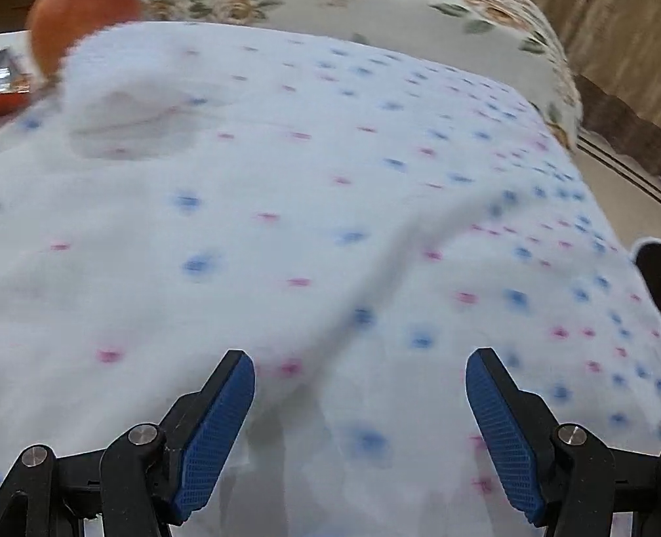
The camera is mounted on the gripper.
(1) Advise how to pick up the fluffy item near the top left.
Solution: Pinch it gently and lift
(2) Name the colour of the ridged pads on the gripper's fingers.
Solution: Blue
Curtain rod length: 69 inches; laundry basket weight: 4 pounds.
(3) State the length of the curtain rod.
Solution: 69 inches
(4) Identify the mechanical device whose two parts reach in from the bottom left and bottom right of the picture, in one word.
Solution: Gripper
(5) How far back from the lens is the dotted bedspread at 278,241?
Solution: 17.7 cm
